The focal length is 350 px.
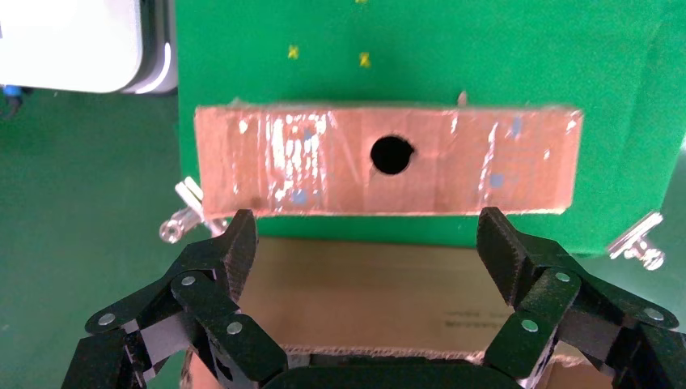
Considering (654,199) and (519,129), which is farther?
(654,199)

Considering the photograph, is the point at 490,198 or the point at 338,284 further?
the point at 338,284

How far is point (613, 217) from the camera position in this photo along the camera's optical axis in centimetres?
40.3

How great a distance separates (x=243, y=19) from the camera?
0.361 meters

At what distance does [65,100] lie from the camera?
39.9cm

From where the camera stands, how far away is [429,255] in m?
0.405

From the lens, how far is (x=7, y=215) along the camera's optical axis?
44.1 centimetres

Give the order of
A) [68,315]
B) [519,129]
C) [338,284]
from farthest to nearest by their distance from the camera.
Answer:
[68,315] → [338,284] → [519,129]

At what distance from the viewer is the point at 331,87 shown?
0.378 m

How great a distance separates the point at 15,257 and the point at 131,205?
0.183 meters

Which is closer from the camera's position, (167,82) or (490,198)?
(490,198)

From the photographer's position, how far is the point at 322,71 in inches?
14.69

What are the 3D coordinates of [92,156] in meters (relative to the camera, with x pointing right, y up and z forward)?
(-0.301, 0.051, 0.416)

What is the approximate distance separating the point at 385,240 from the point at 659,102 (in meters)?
0.324

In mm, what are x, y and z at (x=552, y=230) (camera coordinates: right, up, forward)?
(242, -37, 409)

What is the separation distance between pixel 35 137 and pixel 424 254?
1.563ft

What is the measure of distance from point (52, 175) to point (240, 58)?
0.914 ft

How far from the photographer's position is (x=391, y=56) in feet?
1.200

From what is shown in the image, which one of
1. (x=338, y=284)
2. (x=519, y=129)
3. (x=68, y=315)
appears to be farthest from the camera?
(x=68, y=315)

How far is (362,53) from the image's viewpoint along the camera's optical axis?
0.366 metres

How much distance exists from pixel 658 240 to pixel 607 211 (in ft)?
0.253

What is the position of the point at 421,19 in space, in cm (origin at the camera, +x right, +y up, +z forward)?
(7.7, 18.1, 35.5)

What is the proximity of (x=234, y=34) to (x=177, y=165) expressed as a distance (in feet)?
0.538
